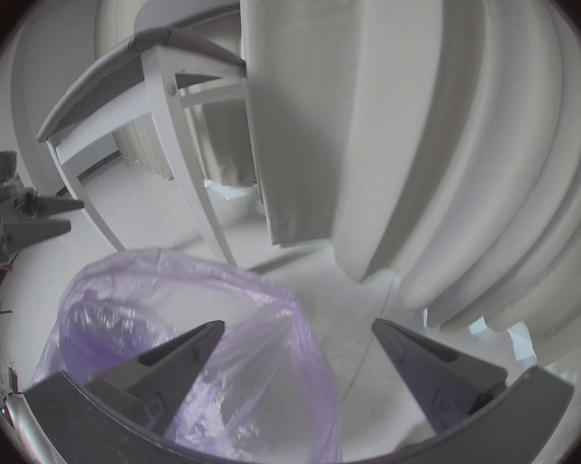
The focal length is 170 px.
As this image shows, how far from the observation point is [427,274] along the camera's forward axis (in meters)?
0.23

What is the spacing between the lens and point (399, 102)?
0.14 metres

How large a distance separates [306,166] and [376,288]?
30.6 cm

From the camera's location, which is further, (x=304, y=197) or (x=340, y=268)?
(x=340, y=268)

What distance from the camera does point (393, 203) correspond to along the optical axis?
0.642 feet

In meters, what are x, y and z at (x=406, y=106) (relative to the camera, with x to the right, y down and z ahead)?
(0.118, -0.131, 0.132)

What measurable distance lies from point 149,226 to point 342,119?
0.71m

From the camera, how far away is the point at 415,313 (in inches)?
11.79

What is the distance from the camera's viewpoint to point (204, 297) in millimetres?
347

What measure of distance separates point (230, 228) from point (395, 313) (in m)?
0.49

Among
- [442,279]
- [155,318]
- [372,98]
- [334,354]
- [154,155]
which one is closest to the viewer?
[372,98]

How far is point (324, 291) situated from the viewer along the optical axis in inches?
14.15

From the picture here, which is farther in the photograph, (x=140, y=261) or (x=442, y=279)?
(x=140, y=261)

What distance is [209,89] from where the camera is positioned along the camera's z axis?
0.37 m

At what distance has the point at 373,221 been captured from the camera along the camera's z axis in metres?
0.24

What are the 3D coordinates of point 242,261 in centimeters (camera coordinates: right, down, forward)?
(-12.1, 7.5, 42.1)

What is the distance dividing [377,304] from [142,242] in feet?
2.42

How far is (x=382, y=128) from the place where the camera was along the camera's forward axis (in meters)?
0.18

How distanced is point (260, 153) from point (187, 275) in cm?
33.7

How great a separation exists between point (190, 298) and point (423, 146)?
19.17 inches

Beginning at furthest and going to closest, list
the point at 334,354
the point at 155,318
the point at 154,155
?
the point at 154,155
the point at 155,318
the point at 334,354

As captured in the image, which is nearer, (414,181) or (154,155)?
(414,181)

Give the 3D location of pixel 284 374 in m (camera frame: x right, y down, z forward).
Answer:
(-0.012, 0.227, 0.222)
